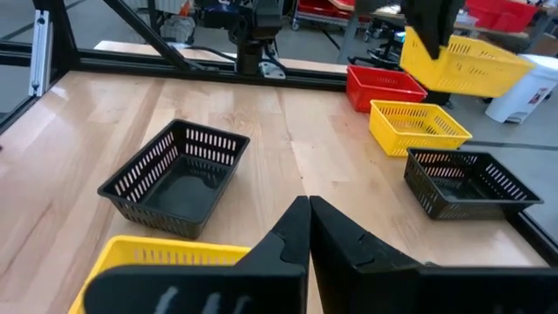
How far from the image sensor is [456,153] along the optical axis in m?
0.435

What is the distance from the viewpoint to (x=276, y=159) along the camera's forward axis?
1.431 ft

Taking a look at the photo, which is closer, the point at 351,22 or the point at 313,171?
the point at 313,171

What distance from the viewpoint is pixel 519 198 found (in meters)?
0.393

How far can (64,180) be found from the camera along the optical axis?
33.9 cm

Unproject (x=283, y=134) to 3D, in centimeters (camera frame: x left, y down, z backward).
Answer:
(-0.5, -4.1, -49.1)

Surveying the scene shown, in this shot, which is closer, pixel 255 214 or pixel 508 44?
pixel 255 214

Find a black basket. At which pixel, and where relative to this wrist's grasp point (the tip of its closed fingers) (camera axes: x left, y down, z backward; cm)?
(468, 182), offset (-29.8, 2.1, -35.0)

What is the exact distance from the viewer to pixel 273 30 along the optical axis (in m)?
0.559

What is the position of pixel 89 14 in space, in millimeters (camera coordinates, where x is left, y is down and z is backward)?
(2208, -1659, -3212)

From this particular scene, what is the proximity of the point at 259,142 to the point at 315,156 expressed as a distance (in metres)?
0.093

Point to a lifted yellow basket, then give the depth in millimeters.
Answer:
(467,64), 360 millimeters

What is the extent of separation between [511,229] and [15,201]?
62.8cm

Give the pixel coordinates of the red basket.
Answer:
(383, 85)

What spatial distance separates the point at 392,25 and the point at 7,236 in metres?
3.998

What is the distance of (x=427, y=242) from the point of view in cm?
35.5

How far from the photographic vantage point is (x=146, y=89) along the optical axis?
54.1cm

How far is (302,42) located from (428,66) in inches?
143.26

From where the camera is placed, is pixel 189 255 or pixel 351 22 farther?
pixel 351 22

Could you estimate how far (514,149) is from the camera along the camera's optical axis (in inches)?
92.79
